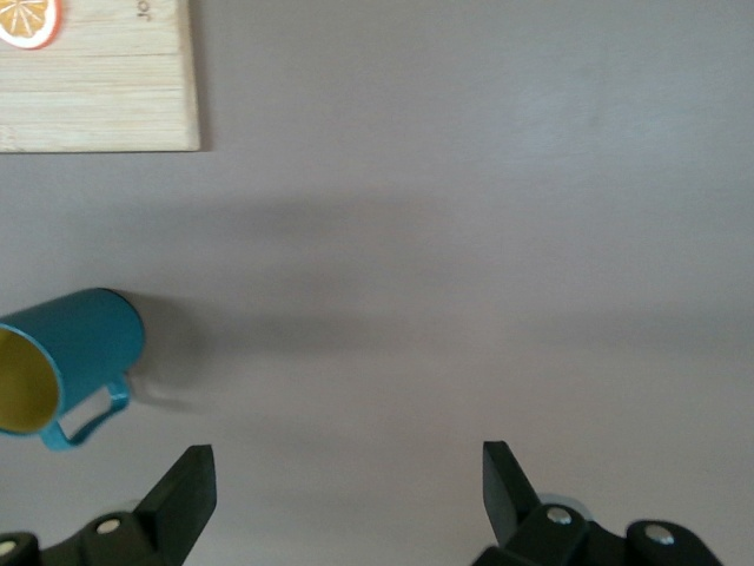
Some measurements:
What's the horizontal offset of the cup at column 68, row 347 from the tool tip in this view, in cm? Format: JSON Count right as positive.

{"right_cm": -19.2}

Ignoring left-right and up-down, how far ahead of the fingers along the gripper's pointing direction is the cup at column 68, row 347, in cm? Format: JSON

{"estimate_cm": 13.5}

